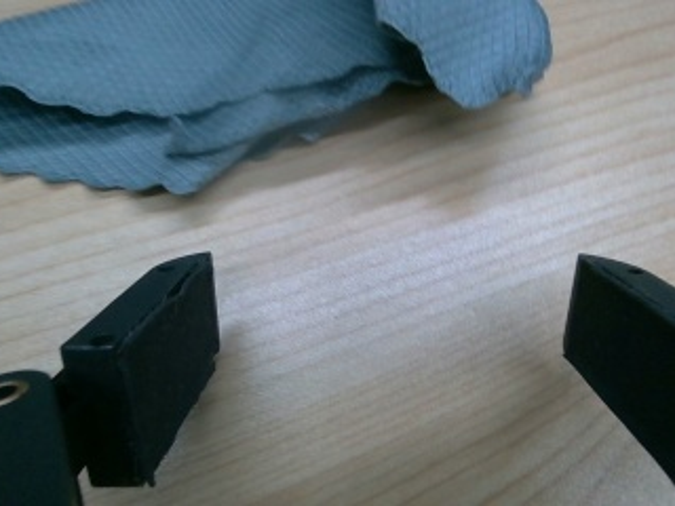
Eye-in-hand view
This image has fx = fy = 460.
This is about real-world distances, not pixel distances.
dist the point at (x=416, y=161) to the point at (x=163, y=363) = 91 millimetres
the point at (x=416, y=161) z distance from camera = 134 millimetres
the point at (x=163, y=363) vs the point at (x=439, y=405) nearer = the point at (x=163, y=363)
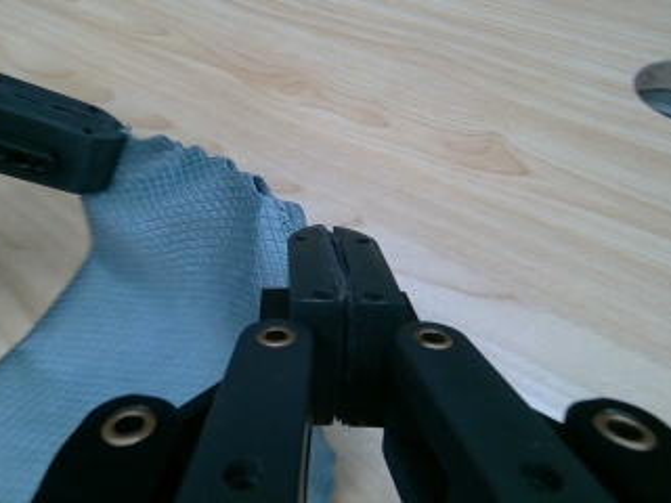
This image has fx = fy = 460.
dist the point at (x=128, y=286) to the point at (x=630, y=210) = 202 millimetres
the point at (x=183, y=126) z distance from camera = 235 millimetres
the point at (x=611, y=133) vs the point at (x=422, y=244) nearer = the point at (x=422, y=244)
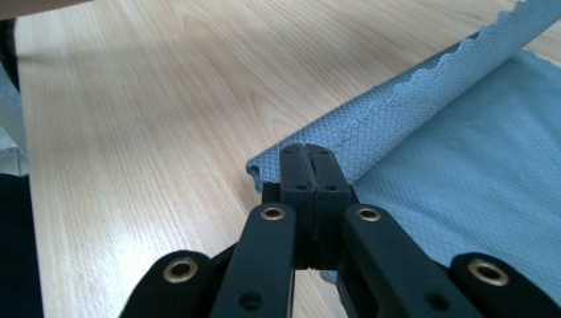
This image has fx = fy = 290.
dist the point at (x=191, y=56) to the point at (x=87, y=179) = 120 millimetres
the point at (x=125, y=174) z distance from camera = 161 millimetres
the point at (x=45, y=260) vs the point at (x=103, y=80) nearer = the point at (x=45, y=260)
